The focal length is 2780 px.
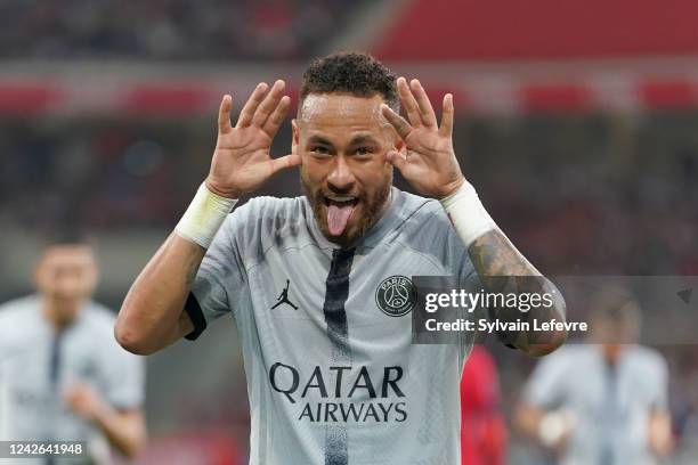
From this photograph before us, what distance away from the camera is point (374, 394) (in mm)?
6219

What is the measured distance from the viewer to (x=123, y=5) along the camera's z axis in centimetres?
4016

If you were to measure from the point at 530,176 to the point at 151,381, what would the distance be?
32.6 ft

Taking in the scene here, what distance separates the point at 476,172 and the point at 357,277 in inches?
1274

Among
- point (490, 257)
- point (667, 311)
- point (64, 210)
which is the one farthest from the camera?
point (64, 210)

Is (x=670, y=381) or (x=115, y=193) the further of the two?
(x=115, y=193)

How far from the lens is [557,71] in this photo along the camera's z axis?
37.8m

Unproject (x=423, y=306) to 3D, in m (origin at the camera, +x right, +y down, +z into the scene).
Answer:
(0.17, 0.17, 6.33)

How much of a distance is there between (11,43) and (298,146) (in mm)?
33287

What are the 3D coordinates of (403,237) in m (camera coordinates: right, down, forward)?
(0.13, 0.01, 6.45)

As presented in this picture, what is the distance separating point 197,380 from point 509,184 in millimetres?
7841

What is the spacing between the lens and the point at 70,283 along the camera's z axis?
1292 cm

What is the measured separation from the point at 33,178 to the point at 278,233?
32154 mm

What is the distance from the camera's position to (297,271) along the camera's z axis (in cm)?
646

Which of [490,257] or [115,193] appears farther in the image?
[115,193]

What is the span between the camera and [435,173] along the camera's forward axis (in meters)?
6.22

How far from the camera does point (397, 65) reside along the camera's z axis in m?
38.4

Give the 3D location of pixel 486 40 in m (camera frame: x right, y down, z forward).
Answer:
(1.89, -2.65, 38.31)

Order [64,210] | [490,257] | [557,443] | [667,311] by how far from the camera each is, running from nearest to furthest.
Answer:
1. [490,257]
2. [667,311]
3. [557,443]
4. [64,210]

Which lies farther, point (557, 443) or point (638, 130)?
point (638, 130)

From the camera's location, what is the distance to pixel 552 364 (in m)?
16.4

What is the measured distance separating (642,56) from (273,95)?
31.8 meters

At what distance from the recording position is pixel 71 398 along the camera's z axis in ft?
38.8
